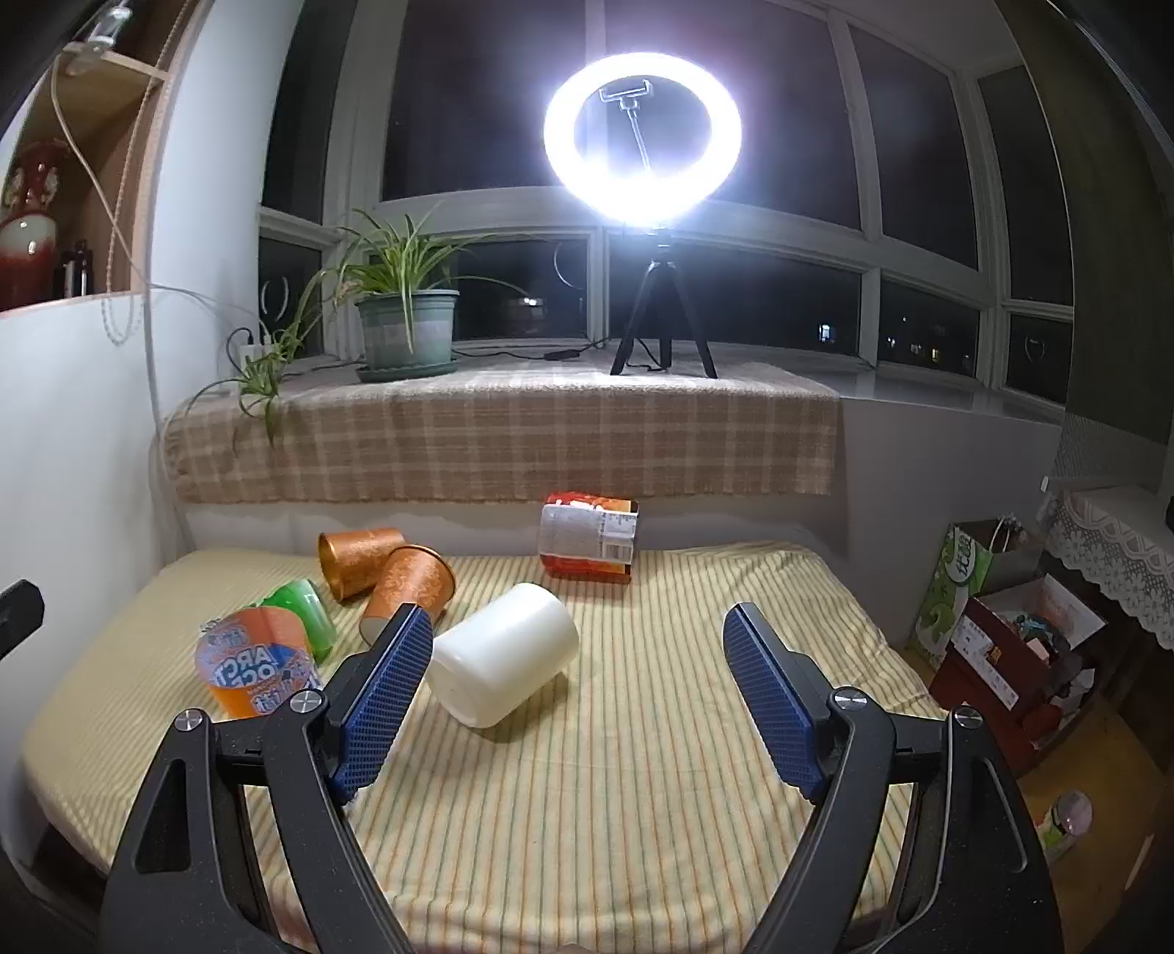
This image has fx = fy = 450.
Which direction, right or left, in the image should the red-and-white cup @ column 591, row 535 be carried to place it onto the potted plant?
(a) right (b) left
(b) left
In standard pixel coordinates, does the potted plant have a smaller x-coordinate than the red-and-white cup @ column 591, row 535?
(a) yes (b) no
(a) yes
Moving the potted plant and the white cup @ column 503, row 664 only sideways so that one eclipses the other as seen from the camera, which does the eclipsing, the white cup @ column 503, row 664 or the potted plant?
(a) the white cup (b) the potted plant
(a) the white cup
